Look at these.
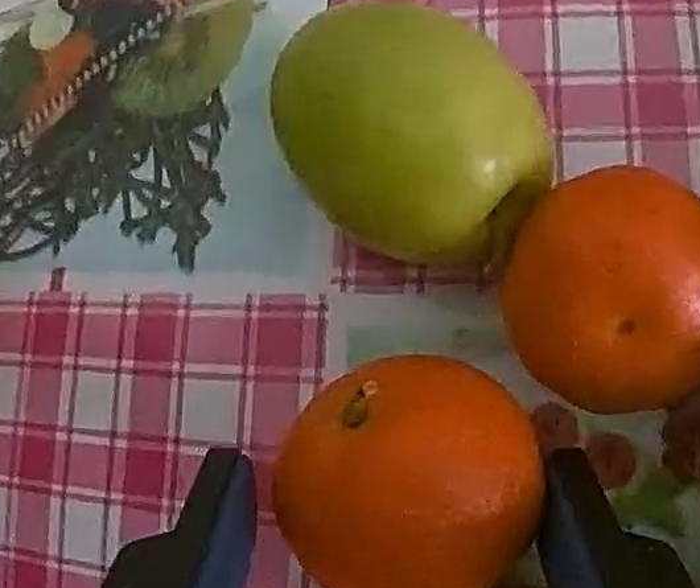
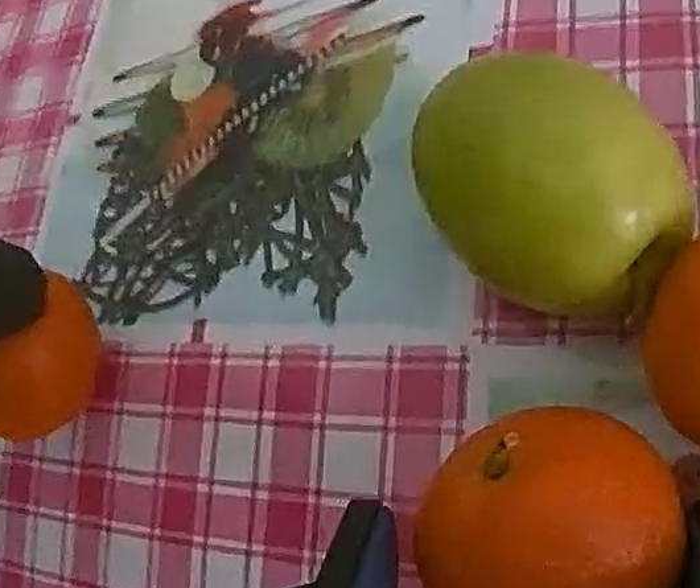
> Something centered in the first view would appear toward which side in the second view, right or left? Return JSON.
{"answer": "right"}
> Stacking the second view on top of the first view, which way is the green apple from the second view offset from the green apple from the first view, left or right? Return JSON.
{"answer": "right"}
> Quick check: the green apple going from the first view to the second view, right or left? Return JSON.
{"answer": "right"}
